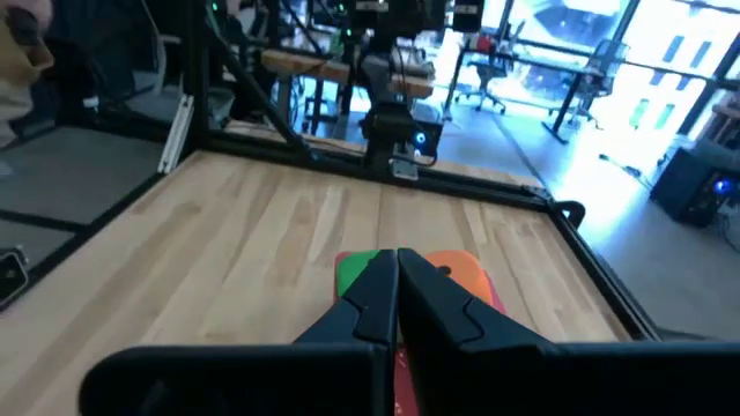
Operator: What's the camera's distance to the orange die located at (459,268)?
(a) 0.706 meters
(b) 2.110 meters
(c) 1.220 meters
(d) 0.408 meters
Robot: (d)
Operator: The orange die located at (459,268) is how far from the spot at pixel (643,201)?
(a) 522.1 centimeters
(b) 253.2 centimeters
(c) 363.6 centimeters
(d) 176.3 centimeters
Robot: (c)
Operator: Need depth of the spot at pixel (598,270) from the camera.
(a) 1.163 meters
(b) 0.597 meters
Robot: (b)
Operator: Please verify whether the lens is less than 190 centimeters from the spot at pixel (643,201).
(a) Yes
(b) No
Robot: (b)
